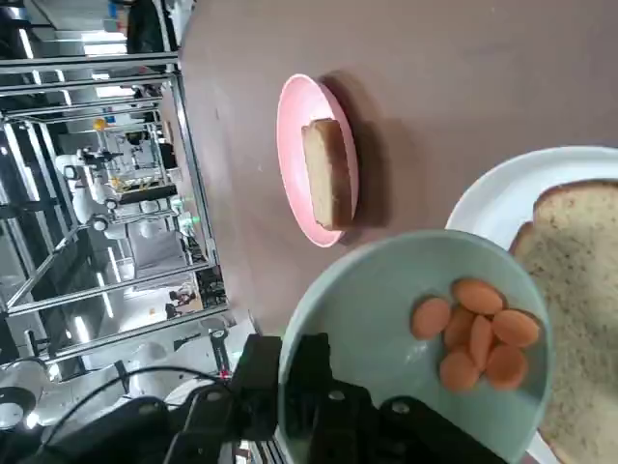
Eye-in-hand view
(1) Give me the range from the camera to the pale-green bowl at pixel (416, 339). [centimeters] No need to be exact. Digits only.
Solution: 19
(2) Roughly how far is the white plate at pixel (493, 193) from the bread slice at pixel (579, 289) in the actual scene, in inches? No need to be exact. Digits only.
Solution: 3
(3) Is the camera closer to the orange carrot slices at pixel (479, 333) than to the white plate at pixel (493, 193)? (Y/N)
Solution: Y
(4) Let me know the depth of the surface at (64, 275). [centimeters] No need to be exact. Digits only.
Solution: 534
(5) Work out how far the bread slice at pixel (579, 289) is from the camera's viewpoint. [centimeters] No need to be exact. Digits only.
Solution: 17
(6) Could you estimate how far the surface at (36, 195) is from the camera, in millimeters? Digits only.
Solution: 4662
